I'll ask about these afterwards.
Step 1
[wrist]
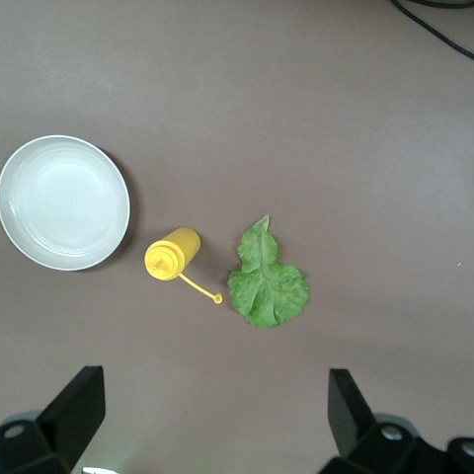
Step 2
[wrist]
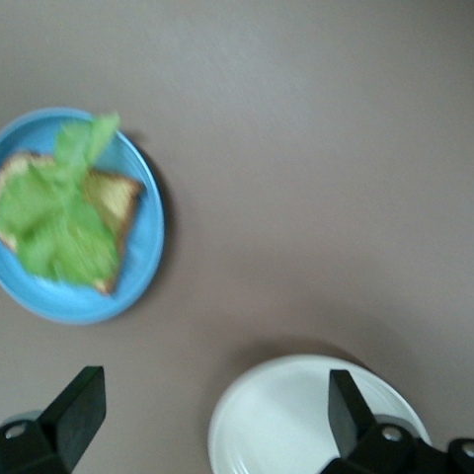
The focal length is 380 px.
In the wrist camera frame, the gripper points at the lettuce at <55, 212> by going up.
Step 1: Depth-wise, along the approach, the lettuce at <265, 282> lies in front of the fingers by 41 cm.
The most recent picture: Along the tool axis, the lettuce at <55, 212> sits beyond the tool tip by 18 cm.
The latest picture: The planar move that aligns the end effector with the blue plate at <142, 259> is 8 cm left and 2 cm up.
